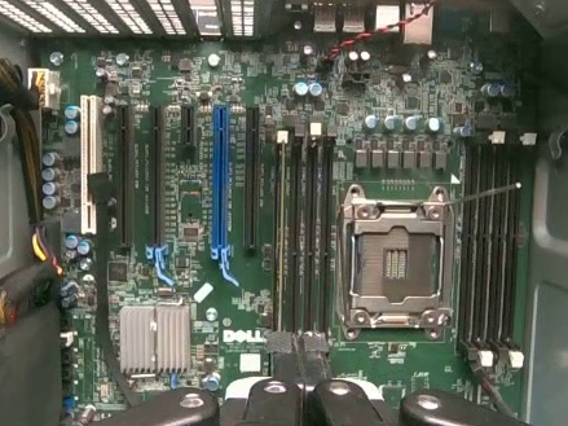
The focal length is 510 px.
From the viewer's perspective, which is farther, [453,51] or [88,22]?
[453,51]

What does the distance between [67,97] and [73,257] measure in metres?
0.10

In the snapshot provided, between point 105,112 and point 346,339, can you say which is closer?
point 105,112

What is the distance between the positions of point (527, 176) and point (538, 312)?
90 mm

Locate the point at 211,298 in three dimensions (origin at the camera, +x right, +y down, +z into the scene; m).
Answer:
(-0.048, 0.056, 0.337)

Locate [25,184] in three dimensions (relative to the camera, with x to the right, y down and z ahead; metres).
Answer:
(-0.163, -0.018, 0.312)

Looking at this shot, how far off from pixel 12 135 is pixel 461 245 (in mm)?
288

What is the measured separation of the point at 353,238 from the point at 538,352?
143mm

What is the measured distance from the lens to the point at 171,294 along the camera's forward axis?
33.4cm

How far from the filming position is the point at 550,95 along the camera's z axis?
1.075 feet

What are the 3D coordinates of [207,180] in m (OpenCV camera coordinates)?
(-0.050, -0.021, 0.329)

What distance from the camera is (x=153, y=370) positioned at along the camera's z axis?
1.091 ft

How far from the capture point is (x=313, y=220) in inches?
13.11

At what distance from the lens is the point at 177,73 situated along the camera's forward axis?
321 millimetres

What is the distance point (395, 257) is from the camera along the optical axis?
0.34m

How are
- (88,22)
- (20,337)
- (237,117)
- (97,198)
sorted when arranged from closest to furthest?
1. (20,337)
2. (88,22)
3. (97,198)
4. (237,117)

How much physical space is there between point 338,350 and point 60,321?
0.18 metres

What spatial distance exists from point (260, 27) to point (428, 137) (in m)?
0.13

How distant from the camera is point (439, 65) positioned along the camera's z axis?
1.091ft

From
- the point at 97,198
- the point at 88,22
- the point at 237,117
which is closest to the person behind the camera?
the point at 88,22

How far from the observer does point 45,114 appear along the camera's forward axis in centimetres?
31.7

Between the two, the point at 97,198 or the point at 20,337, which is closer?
the point at 20,337

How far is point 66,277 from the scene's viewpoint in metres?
0.33
